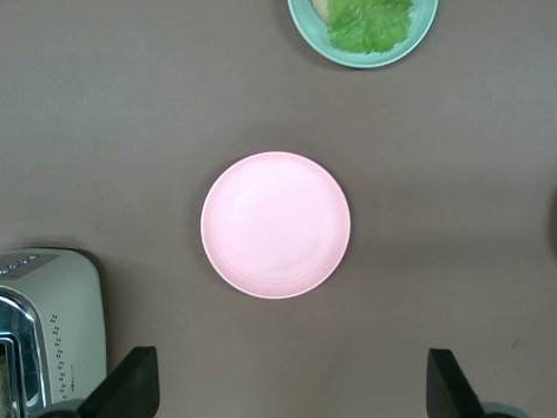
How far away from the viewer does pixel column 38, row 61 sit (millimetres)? 608mm
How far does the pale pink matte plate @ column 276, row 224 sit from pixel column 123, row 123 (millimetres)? 243mm
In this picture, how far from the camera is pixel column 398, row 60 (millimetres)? 611mm
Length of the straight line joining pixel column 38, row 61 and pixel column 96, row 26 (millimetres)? 86mm
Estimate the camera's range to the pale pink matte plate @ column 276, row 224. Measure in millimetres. 639mm
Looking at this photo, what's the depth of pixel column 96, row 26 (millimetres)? 602mm
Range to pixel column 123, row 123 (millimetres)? 621mm
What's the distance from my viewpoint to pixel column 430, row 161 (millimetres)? 632mm
